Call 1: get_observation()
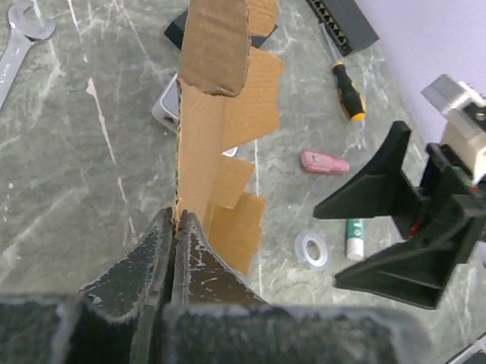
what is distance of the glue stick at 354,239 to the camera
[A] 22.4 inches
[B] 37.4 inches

[A] 22.4 inches

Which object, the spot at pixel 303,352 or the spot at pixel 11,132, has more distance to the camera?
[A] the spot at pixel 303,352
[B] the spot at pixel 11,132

[B] the spot at pixel 11,132

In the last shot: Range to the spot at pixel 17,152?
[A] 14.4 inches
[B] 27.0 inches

[A] 14.4 inches

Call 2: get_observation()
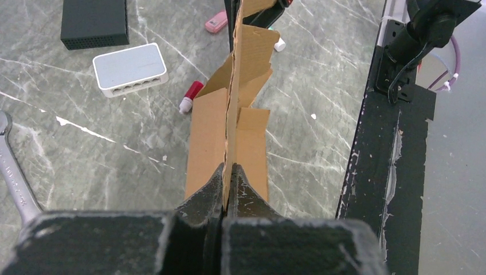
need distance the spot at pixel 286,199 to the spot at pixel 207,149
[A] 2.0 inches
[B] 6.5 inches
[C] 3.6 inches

[B] 6.5 inches

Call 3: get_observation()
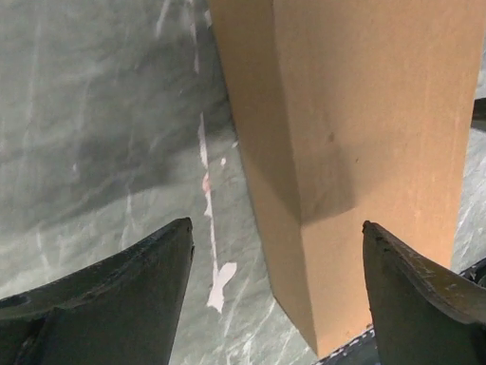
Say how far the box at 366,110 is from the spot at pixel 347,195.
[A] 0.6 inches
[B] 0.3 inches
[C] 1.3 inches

[C] 1.3 inches

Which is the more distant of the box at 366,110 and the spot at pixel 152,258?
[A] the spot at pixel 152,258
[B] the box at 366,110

[B] the box at 366,110

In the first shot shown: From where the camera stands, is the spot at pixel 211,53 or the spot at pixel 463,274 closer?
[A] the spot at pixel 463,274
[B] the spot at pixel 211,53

[B] the spot at pixel 211,53

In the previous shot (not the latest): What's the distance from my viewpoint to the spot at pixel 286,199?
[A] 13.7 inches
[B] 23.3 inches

[A] 13.7 inches

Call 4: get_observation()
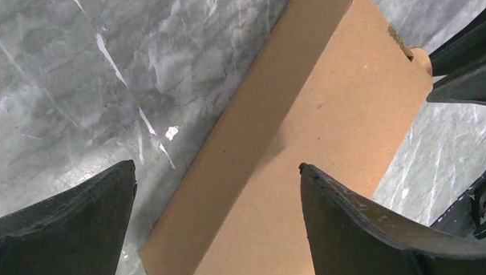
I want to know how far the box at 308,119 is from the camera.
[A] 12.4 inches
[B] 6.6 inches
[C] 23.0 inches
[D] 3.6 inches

[B] 6.6 inches

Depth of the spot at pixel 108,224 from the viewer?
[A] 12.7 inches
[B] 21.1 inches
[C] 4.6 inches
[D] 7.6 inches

[C] 4.6 inches

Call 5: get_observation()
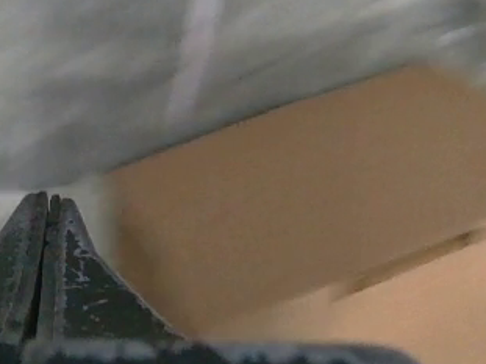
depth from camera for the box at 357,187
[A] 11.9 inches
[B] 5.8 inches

[B] 5.8 inches

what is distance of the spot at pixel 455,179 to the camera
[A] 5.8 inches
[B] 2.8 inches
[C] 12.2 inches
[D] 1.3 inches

[A] 5.8 inches

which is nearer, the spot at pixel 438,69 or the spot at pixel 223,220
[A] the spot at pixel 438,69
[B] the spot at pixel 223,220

[B] the spot at pixel 223,220

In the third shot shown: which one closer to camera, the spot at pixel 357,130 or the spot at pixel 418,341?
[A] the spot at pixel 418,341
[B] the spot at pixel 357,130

[A] the spot at pixel 418,341

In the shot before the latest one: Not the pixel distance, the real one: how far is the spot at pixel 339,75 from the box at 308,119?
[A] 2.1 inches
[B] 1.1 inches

[B] 1.1 inches

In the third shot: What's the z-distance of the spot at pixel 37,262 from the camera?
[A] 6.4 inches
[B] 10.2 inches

[A] 6.4 inches

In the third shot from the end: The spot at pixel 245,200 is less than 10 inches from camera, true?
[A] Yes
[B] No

[A] Yes

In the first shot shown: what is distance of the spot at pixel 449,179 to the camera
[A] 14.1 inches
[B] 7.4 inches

[A] 14.1 inches

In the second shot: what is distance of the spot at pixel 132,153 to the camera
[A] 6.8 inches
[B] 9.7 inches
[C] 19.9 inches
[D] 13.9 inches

[D] 13.9 inches

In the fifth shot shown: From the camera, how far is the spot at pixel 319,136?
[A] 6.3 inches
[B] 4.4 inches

[A] 6.3 inches

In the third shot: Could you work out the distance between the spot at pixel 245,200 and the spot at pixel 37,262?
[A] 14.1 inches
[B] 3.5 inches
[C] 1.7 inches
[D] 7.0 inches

[B] 3.5 inches

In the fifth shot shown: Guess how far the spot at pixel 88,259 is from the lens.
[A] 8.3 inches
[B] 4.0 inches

[B] 4.0 inches

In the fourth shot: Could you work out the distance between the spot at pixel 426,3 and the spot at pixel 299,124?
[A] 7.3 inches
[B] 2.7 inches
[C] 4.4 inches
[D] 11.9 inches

[A] 7.3 inches

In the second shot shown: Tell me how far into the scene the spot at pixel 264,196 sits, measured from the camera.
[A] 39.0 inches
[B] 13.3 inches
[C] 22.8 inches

[B] 13.3 inches

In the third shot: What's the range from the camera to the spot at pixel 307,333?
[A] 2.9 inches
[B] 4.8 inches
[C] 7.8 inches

[C] 7.8 inches

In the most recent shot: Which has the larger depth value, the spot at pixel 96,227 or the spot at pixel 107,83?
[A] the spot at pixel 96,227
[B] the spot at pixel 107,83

[A] the spot at pixel 96,227

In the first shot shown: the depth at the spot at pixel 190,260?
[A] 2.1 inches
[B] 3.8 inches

[B] 3.8 inches

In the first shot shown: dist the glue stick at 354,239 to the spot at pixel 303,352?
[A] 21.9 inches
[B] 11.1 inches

[A] 21.9 inches

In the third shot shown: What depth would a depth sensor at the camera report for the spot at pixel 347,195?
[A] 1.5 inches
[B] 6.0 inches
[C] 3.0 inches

[B] 6.0 inches

